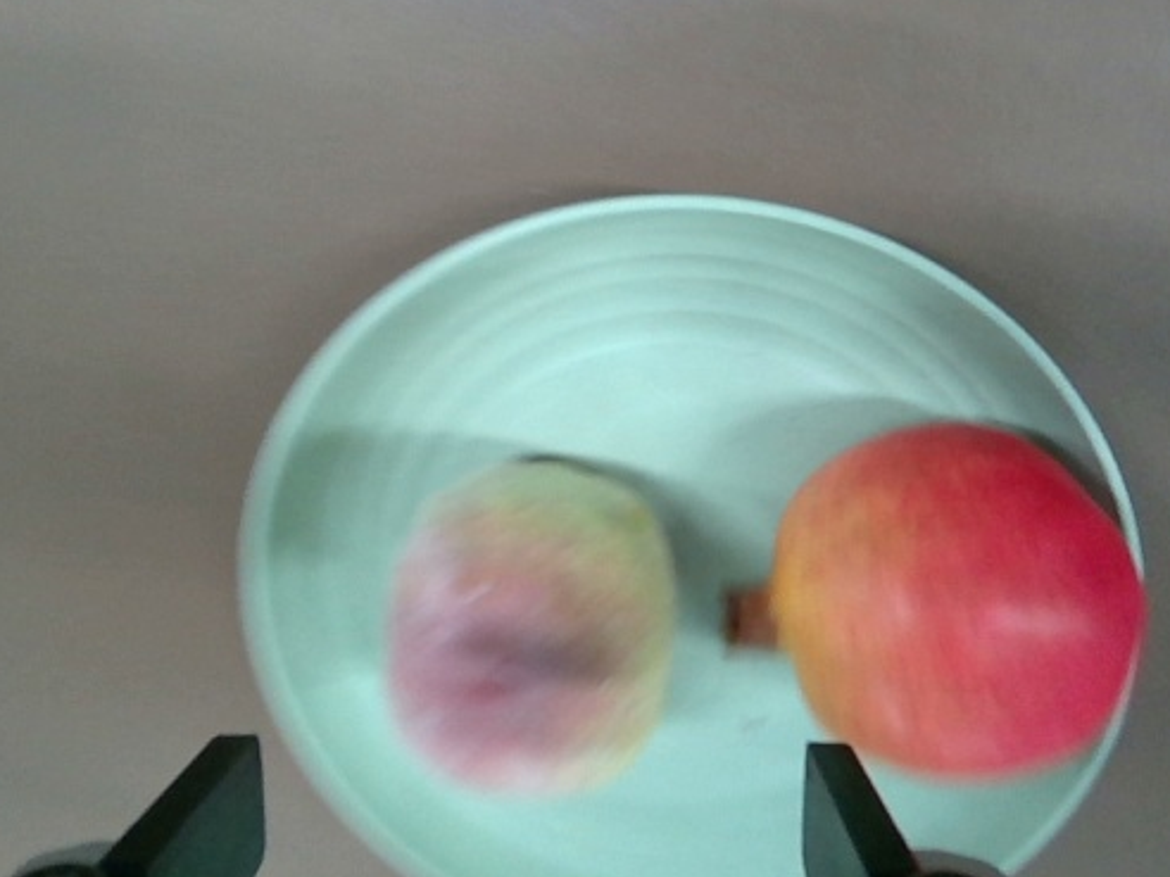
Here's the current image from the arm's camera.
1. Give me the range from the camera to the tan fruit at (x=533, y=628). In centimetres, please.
20.3 centimetres.
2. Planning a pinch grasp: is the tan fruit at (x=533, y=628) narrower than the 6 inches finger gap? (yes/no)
Yes.
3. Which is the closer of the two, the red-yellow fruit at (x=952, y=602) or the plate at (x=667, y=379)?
The red-yellow fruit.
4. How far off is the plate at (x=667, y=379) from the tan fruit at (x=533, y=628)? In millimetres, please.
72 millimetres.
